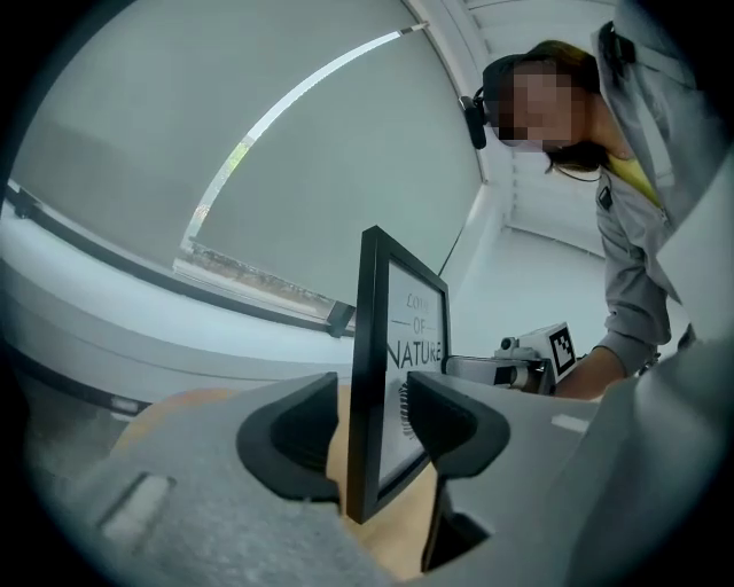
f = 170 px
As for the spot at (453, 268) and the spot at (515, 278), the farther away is the spot at (515, 278).
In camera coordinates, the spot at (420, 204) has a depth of 108 centimetres.
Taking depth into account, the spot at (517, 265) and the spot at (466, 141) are 188 centimetres apart.
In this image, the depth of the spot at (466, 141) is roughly 118 centimetres.
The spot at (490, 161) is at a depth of 139 centimetres.
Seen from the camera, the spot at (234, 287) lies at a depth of 66 centimetres.
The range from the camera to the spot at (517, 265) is 208 centimetres.
